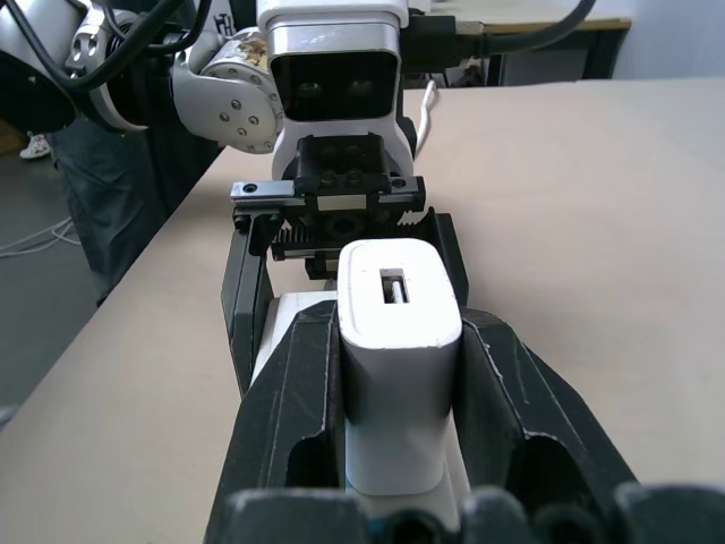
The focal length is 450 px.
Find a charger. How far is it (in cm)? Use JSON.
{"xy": [398, 339], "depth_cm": 7.6}
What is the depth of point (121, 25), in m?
0.26
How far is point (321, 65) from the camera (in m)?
0.14
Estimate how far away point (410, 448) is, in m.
0.09
